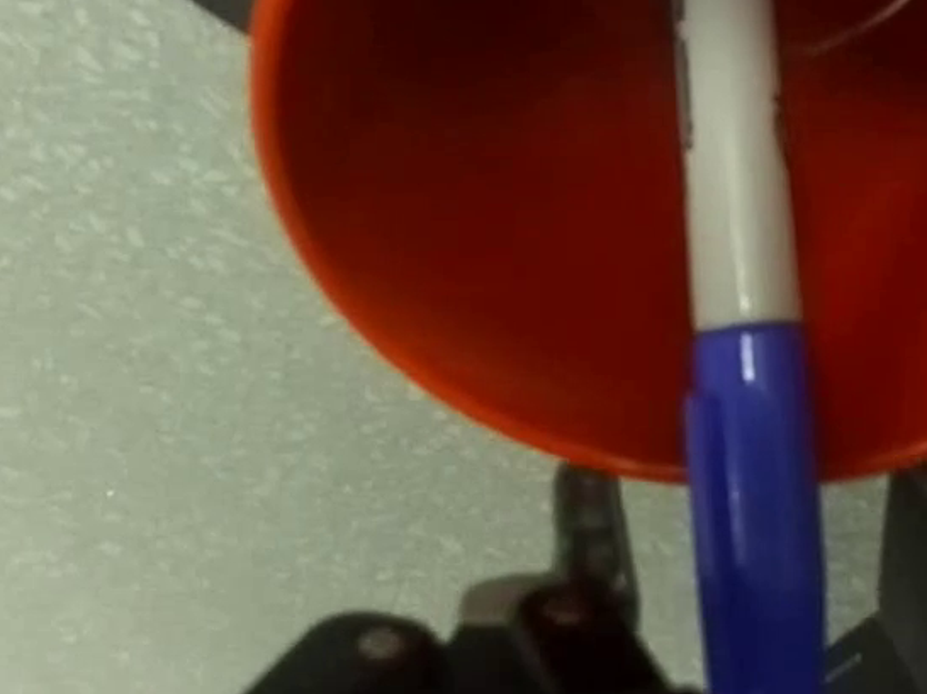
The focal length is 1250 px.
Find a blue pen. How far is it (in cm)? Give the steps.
Location: (751, 426)
Endpoints: (693, 287), (796, 278)
Apparent span = √((796 - 693)² + (287 - 278)²) = 103 px
Real span ≈ 1.1 cm
Distance = focal length × real span / apparent span = 1250 × 1.1 / 103 = 13.3 cm
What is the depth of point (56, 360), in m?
0.303
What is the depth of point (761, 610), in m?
0.129
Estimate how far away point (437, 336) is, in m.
0.147
